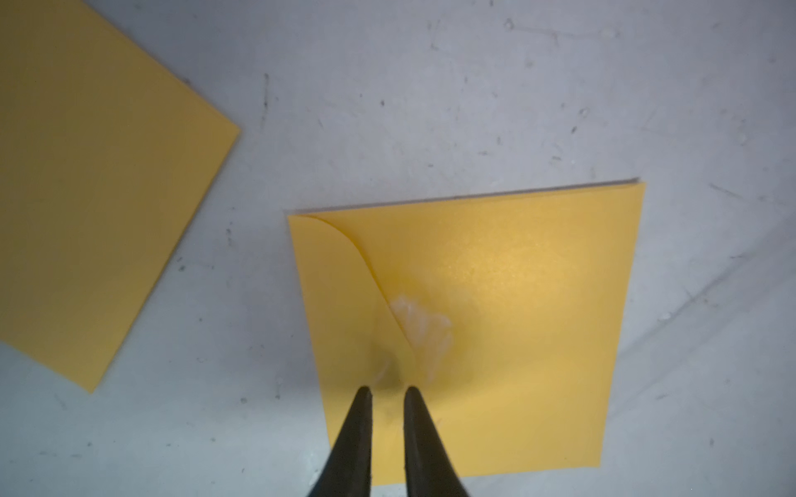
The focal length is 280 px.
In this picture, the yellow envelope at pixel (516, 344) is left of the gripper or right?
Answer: Right.
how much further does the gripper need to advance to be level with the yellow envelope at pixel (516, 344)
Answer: 0.013m.
